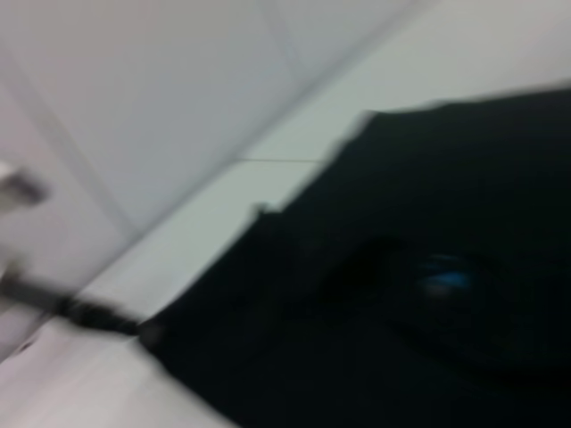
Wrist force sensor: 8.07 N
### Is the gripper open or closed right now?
I can't tell for sure, because the picture is too blurry and dark to make out the gripper's state.

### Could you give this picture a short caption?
Blurry dark shape against pale panels

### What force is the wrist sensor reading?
8.07 N

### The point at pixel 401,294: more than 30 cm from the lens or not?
yes

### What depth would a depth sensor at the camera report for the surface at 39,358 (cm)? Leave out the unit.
67.1

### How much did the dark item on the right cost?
Can't tell from a photo.

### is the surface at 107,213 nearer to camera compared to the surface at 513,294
no

